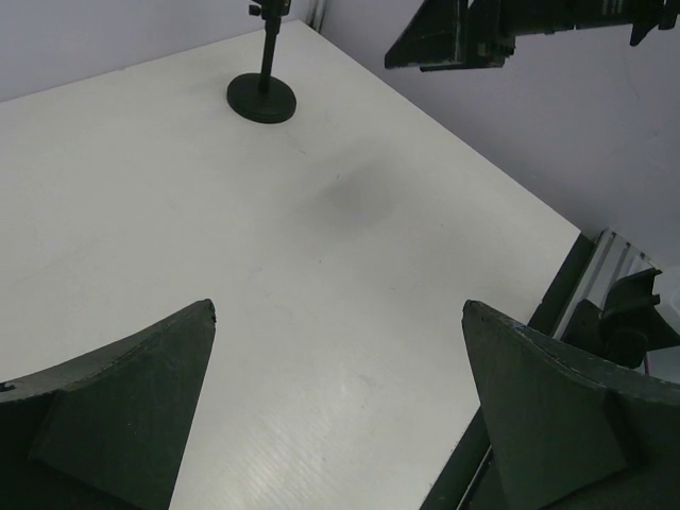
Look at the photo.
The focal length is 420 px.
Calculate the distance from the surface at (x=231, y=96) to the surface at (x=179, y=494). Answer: 548 mm
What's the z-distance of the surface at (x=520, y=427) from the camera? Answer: 102 mm
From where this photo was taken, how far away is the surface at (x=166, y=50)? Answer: 681 mm
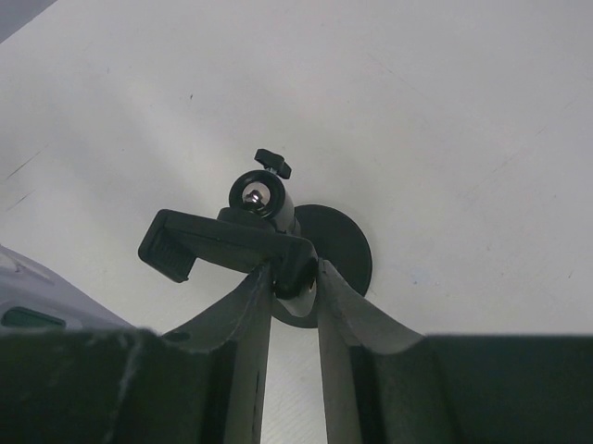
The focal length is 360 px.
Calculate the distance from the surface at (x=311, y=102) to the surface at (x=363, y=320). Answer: 342 mm
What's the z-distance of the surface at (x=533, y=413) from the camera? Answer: 30 mm
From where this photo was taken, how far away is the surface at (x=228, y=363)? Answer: 61 mm
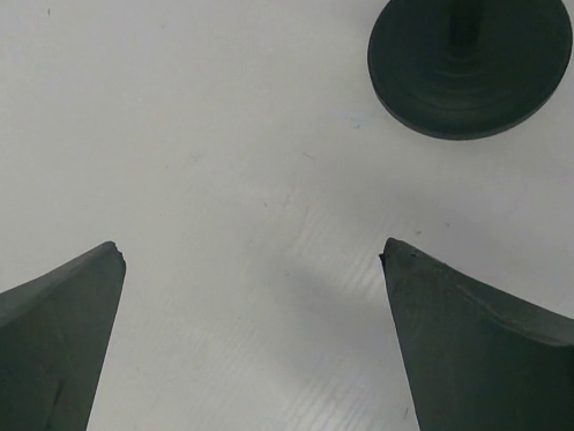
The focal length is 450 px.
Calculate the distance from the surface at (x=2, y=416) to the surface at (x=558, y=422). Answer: 91 mm
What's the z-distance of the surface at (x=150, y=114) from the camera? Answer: 343 mm
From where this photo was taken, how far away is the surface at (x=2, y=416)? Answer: 78 mm
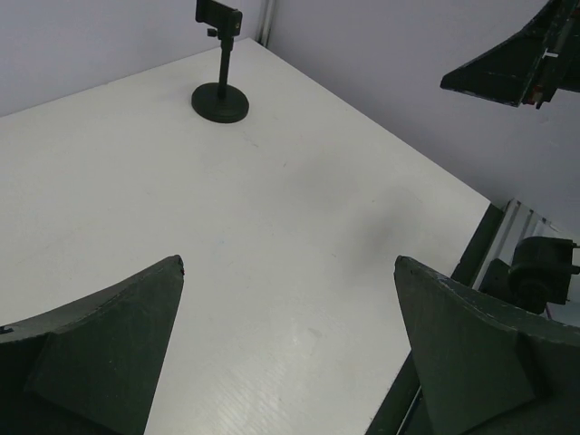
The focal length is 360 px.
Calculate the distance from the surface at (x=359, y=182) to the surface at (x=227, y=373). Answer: 411 mm
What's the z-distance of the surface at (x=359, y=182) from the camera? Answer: 668 mm
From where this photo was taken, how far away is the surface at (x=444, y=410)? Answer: 102 mm
